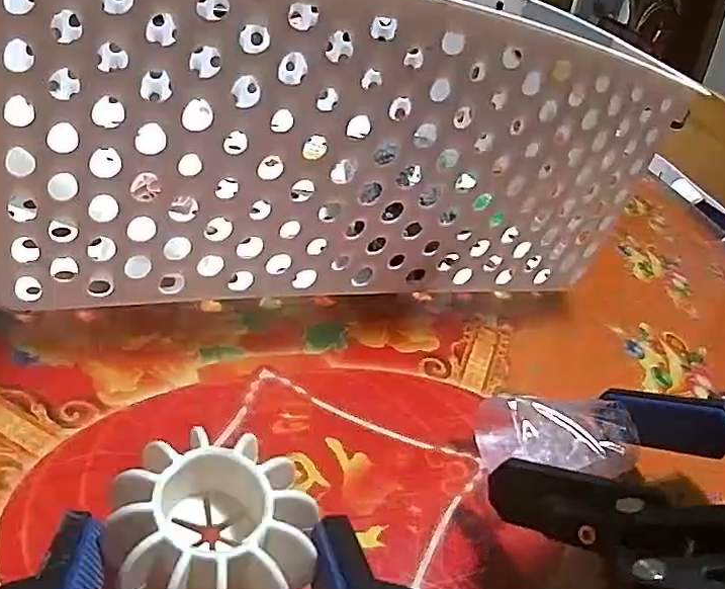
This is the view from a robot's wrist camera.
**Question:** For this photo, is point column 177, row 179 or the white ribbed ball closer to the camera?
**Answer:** The white ribbed ball is nearer the lens.

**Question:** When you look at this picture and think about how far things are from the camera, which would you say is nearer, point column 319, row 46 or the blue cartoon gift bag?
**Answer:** I don't see the blue cartoon gift bag anywhere in the frame.

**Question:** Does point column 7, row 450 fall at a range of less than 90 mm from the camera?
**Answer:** No

